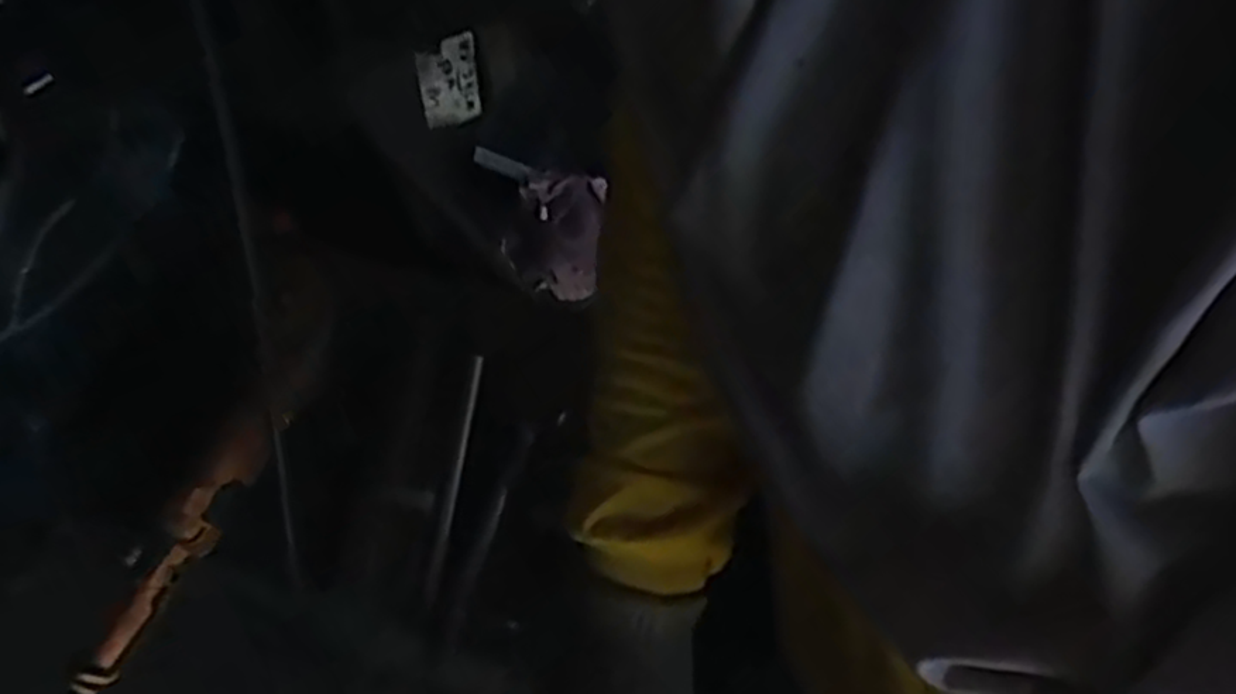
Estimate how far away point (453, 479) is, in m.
0.860
